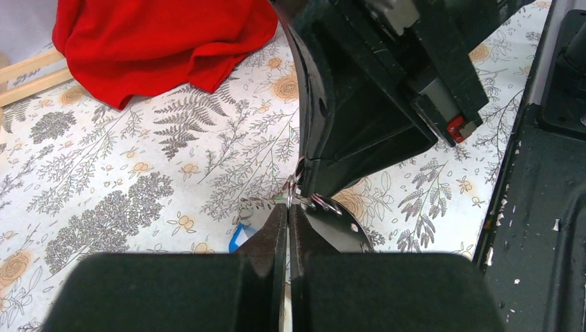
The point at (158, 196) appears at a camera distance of 29.8 centimeters.
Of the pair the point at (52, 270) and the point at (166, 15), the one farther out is the point at (166, 15).
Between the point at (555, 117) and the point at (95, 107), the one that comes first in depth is the point at (555, 117).
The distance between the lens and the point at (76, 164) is 34.1 centimeters.
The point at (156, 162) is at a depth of 32.5 centimeters.
